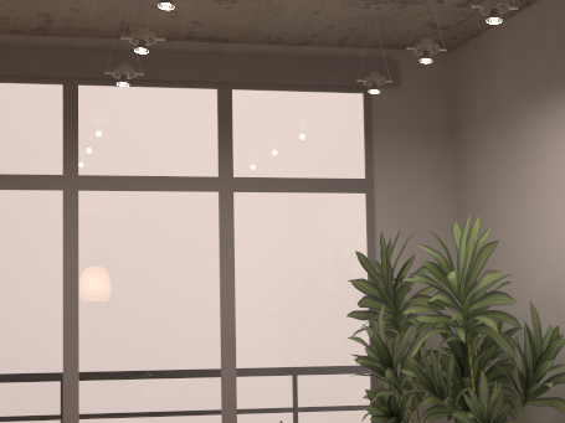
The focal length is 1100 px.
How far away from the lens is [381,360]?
654 cm

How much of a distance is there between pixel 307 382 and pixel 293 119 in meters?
1.76

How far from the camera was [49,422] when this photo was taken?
268 inches

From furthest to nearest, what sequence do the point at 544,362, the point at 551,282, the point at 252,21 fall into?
the point at 252,21 → the point at 551,282 → the point at 544,362

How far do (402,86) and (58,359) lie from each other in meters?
2.98

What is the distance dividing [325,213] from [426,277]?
1608mm

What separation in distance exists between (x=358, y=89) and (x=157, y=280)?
190 centimetres

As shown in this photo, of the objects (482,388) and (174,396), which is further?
(174,396)

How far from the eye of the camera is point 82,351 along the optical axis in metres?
6.89

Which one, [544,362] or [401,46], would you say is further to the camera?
[401,46]

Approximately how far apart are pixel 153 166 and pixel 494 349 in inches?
96.7

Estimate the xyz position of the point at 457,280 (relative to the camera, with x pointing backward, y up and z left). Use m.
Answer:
(-5.82, -0.37, -0.92)

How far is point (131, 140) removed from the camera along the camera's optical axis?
7.10m

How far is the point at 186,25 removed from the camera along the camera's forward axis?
22.5 feet

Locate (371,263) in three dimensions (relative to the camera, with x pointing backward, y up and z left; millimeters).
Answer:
(-7437, -352, -598)

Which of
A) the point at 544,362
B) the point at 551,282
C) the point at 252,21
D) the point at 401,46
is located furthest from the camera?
the point at 401,46

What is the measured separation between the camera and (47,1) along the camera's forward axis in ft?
20.5

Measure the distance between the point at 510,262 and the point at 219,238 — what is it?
1.86 meters

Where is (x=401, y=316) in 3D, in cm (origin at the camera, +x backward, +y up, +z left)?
(-704, -67, -76)

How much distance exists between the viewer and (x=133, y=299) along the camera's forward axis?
7010 millimetres

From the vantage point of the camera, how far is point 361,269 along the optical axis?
292 inches

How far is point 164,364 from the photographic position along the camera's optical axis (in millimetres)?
7024

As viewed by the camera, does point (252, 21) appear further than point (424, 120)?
No
